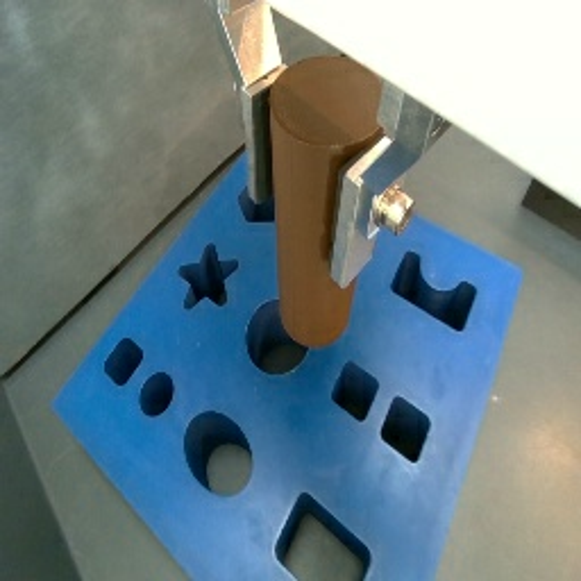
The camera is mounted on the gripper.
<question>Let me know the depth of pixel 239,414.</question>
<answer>21.6 cm.</answer>
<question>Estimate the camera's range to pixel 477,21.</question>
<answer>6.0 cm.</answer>
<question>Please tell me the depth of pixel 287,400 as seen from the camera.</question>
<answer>21.7 cm.</answer>
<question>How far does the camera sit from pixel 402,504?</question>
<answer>18.6 cm.</answer>
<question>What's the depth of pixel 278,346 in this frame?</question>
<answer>28.4 cm.</answer>
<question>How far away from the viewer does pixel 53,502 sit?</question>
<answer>25.3 cm.</answer>
